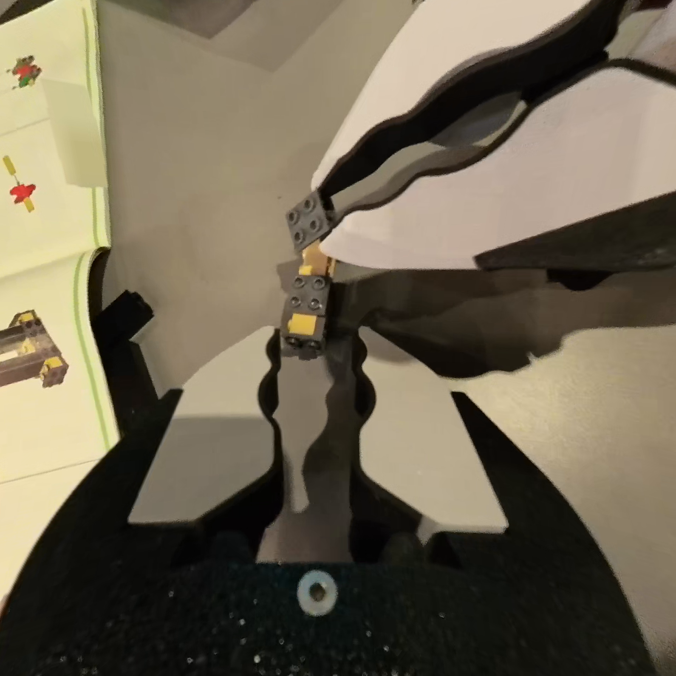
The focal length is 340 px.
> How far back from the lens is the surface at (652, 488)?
4.9 inches.
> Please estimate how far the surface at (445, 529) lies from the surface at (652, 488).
4.3 inches.
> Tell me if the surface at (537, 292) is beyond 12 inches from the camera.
No.
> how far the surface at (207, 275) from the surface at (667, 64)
6.3 inches.
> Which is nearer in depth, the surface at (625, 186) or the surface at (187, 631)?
The surface at (187, 631).
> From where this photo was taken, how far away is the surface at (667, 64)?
3.2 inches.
